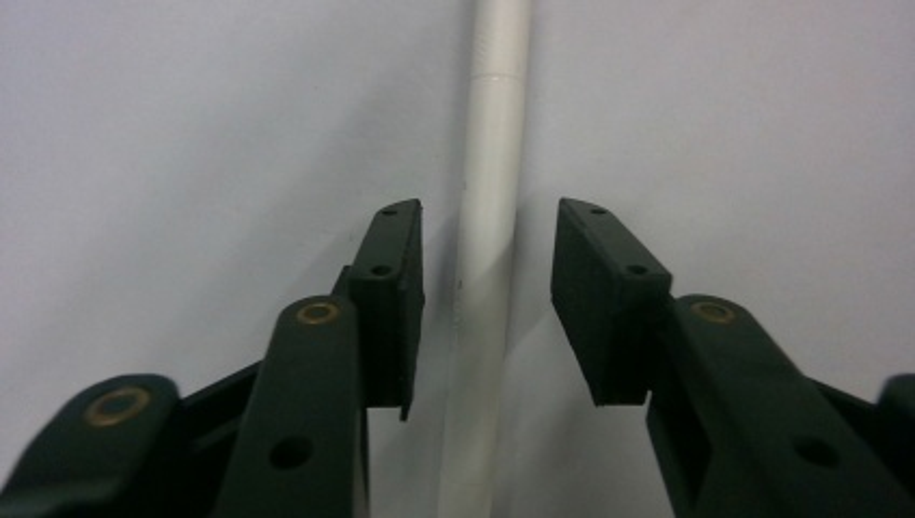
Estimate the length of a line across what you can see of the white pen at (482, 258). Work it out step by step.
Real size ~ 1.2 cm
Opposite edges: (458, 257), (510, 260)
Size in the image = sqrt((510 - 458)**2 + (260 - 257)**2) = 52 px
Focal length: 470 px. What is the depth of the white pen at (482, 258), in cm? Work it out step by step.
Depth = focal length * real size / size in the image = 470 * 1.2 / 52 = 10.8 cm
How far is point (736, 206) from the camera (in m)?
0.12
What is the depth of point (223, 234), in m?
0.12
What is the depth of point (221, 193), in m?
0.12
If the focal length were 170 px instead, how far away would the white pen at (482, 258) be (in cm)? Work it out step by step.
Depth = focal length * real size / size in the image = 170 * 1.2 / 52 = 3.9 cm
